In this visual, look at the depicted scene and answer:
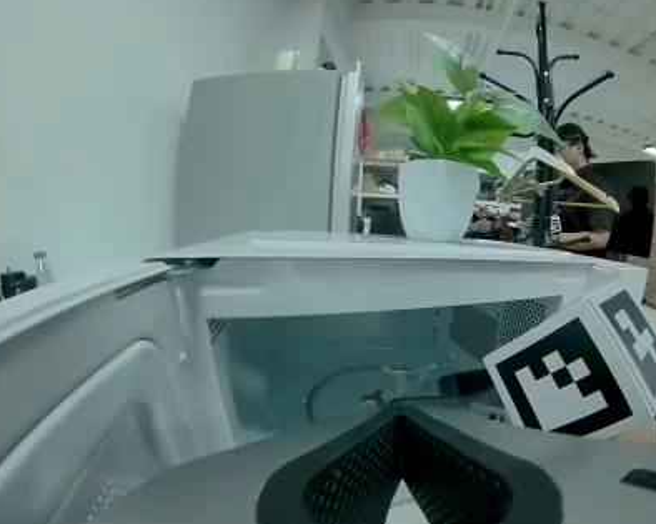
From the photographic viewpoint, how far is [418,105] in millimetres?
204

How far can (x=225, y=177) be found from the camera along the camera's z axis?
0.75 m

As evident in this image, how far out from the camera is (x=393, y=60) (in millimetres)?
2377

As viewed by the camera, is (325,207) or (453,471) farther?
(325,207)

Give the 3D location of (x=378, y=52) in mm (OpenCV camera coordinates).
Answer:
(395, -2270, 2279)

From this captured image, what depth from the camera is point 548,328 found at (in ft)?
0.30

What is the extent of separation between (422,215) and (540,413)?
21.2 centimetres

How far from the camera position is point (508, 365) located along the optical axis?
0.337ft

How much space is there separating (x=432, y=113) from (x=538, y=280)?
17.9 centimetres

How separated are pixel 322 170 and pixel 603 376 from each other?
2.343 ft

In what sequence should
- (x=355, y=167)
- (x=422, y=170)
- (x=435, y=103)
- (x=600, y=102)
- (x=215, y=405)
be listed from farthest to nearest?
1. (x=600, y=102)
2. (x=355, y=167)
3. (x=422, y=170)
4. (x=435, y=103)
5. (x=215, y=405)

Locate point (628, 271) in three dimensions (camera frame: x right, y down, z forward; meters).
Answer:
(0.274, 0.003, 0.128)

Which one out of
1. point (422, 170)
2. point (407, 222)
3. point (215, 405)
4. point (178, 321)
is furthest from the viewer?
point (407, 222)

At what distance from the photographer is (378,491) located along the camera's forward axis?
2.96 inches

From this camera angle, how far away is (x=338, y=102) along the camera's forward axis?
659mm

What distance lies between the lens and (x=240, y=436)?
165 millimetres

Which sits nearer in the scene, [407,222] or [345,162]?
[407,222]

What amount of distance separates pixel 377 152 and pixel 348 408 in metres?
3.26

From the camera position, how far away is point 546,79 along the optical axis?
0.46 meters

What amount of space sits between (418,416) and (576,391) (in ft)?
0.26

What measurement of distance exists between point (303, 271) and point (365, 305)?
0.04m

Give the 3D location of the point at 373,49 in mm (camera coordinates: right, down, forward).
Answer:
(332, -2258, 2230)

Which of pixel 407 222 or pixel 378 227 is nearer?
pixel 407 222
